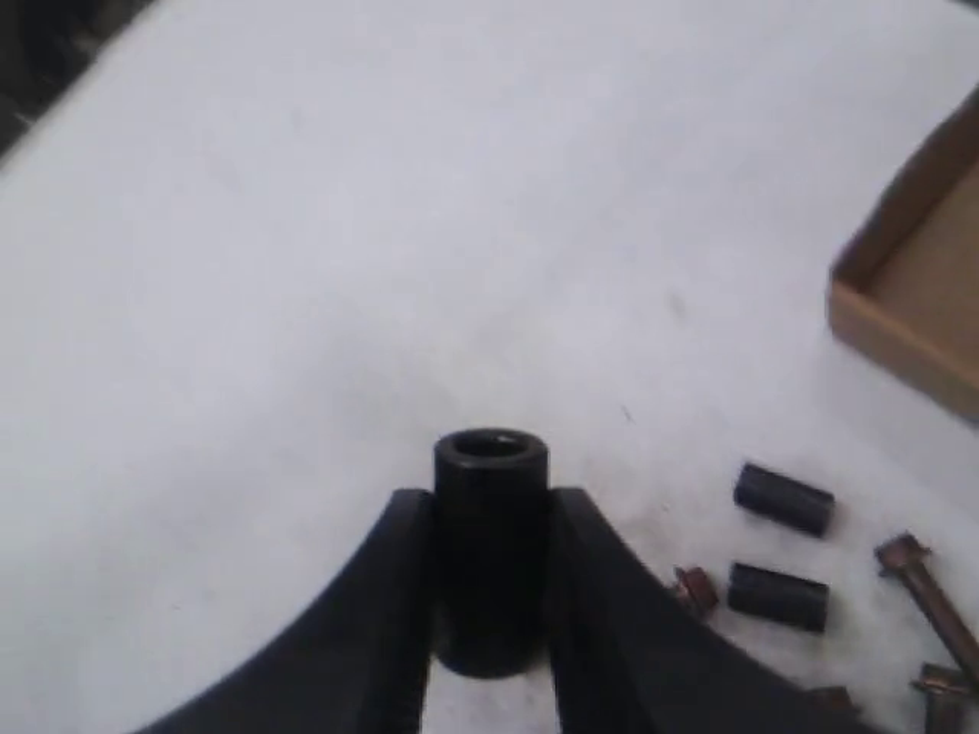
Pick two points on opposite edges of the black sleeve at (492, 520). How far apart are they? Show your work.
Actual span ≈ 3.7 cm
Edges: (492, 428), (492, 678)
Span in pixels = 678 - 428 = 250 px
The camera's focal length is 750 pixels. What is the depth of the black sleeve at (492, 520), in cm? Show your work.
Depth = focal length × actual span / span in pixels = 750 × 3.7 / 250 = 11.1 cm
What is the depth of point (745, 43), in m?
0.410
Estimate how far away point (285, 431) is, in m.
0.424
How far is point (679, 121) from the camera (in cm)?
40.7
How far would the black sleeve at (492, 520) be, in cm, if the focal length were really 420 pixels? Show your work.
Depth = focal length × actual span / span in pixels = 420 × 3.7 / 250 = 6.2 cm
